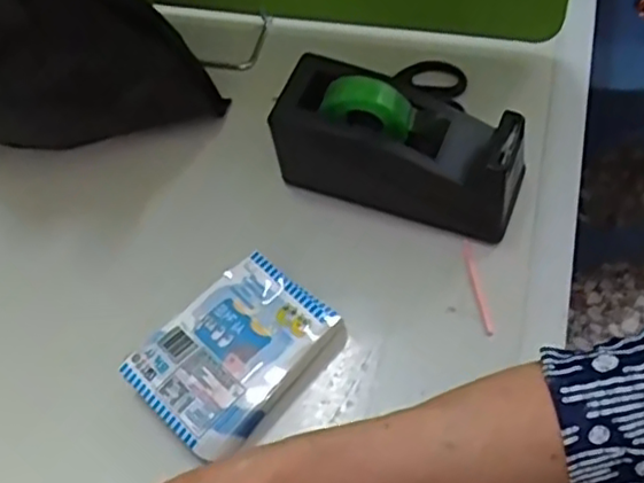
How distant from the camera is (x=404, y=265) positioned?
17.70 inches

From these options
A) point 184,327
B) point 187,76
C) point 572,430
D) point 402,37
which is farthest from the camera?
point 402,37

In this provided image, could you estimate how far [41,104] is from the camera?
469 mm

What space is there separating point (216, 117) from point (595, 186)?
865mm

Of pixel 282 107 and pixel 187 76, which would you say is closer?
pixel 282 107

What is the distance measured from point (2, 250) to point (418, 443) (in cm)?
32.9

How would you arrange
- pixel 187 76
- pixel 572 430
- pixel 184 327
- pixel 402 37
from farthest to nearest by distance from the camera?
pixel 402 37
pixel 187 76
pixel 184 327
pixel 572 430

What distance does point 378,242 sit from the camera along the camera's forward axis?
1.506 feet

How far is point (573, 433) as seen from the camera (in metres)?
0.312

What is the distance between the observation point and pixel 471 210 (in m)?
0.430

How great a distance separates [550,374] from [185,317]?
0.678ft

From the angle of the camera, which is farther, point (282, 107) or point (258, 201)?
point (258, 201)

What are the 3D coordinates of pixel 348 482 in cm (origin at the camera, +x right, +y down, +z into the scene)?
(1.1, 10.3, 31.2)

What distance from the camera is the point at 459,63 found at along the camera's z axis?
52.5 cm

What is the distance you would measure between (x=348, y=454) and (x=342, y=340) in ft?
0.425

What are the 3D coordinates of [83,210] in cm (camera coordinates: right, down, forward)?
(-16.2, -2.1, 51.0)

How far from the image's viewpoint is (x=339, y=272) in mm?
463

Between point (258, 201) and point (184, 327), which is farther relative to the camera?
point (258, 201)

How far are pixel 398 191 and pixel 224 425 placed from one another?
0.169 m

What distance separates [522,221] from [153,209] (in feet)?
0.805

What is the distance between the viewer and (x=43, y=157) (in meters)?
0.525

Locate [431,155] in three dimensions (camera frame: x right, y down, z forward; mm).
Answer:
(64, -50, 425)

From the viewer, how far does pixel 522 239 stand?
45.3 cm
